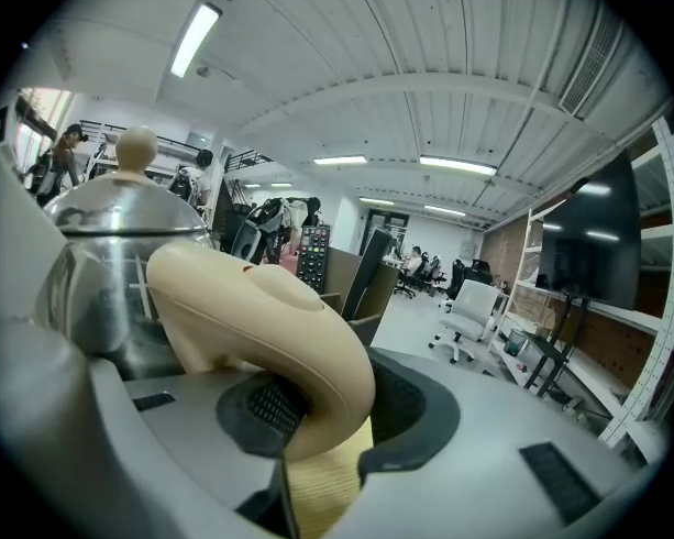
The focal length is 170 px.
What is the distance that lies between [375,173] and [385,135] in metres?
1.642

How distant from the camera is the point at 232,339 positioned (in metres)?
0.063

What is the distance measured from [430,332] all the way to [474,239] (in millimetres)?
4170

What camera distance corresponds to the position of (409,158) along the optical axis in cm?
292.5

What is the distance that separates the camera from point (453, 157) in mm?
2314

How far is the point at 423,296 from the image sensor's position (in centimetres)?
401.9

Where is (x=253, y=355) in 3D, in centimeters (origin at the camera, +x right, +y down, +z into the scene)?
(-3.9, 4.0, 6.8)

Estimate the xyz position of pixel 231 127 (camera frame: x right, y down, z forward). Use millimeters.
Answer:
(-2287, -3046, 2521)

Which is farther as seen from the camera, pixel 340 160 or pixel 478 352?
pixel 340 160

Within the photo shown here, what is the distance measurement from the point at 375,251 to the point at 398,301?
3313mm

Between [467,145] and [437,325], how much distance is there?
2.959 metres

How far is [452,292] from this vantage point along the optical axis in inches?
122.03

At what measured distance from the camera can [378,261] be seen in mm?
178

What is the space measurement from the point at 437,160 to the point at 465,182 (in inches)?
62.62

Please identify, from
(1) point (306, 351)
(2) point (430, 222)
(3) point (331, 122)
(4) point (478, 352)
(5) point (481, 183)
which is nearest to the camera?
(1) point (306, 351)

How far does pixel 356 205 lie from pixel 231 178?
190.72 inches

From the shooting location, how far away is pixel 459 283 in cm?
302.1

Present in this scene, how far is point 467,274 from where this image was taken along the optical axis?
6.989 feet

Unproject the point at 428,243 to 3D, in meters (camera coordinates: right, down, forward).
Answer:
(2.808, -0.789, 4.672)

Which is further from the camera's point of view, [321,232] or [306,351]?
[321,232]

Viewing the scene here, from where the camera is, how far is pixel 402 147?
2605mm

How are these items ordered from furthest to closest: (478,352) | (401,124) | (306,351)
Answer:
1. (401,124)
2. (478,352)
3. (306,351)

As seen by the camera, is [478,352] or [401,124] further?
[401,124]
